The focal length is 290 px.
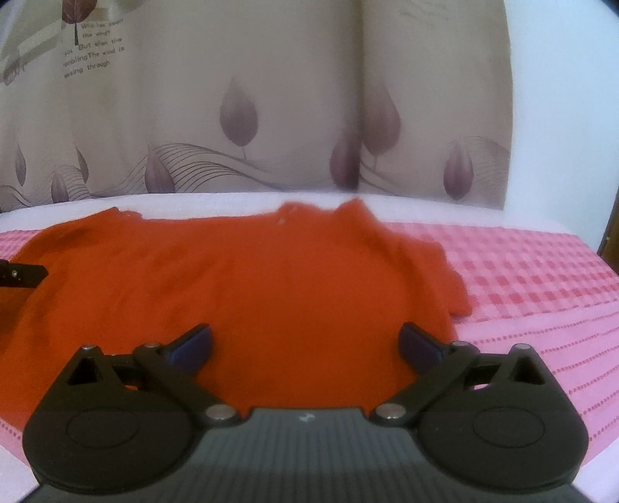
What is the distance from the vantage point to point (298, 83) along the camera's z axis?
0.312m

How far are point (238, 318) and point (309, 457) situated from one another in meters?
0.122

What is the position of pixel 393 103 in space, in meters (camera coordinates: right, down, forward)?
(0.095, -0.184, 0.287)

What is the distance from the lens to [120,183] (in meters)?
0.364

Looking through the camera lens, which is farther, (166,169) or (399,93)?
(166,169)

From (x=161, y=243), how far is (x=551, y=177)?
1.903 ft

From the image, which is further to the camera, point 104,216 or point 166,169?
point 166,169

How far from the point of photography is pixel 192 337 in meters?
0.104

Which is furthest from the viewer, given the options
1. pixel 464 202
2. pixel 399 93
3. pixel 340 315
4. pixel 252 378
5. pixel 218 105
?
pixel 464 202

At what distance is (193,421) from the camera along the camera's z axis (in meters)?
0.053

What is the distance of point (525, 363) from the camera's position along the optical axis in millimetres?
70

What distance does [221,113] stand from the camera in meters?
0.329

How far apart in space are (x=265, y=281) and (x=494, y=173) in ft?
1.249

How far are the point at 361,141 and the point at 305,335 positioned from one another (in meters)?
0.274

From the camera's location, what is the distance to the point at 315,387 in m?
0.119

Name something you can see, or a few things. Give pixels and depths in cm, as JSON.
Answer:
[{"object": "pink checked bedcover", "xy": [522, 279], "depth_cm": 22.3}]

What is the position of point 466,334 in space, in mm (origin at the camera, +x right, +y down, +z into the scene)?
(103, 47, 167)

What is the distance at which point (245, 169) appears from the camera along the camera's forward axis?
37.2 cm
